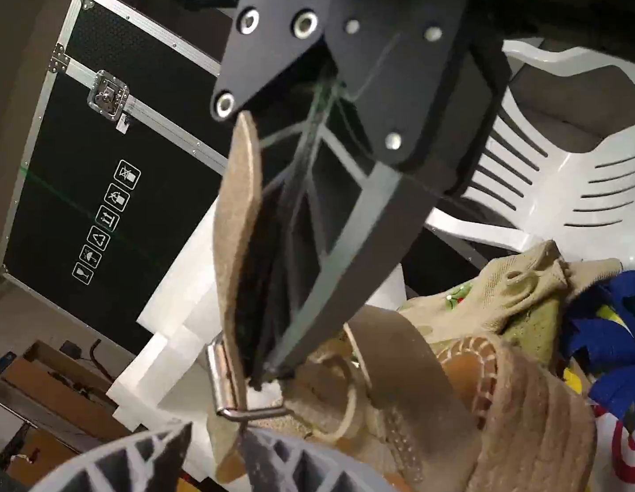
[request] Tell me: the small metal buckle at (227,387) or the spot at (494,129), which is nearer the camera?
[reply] the small metal buckle at (227,387)
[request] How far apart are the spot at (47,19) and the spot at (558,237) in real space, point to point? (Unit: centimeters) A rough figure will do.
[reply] about 348 cm
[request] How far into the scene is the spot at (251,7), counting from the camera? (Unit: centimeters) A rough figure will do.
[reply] about 10 cm
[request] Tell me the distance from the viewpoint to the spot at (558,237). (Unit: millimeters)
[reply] about 1063 mm
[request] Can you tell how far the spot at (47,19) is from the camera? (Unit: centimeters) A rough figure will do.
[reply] about 284 cm
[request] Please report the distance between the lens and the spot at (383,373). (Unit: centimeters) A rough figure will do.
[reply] about 14 cm
